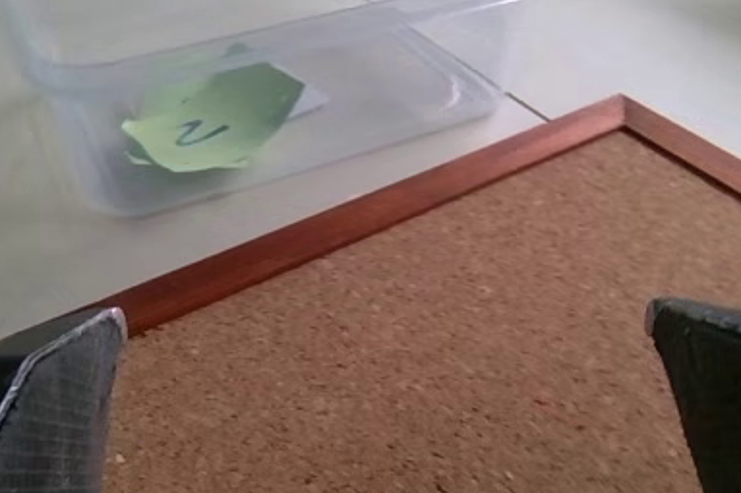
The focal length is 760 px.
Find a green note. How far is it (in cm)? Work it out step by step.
Location: (211, 122)
Edge pixels: (126, 145), (297, 103)
Size in pixels = sqrt((297 - 126)**2 + (145 - 103)**2) = 176 px
True size ~ 6.4 cm
Distance = focal length * true size / size in pixels = 760 * 6.4 / 176 = 27.6 cm
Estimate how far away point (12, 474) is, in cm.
6.6
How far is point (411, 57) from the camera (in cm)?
30.2
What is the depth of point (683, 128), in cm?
29.8
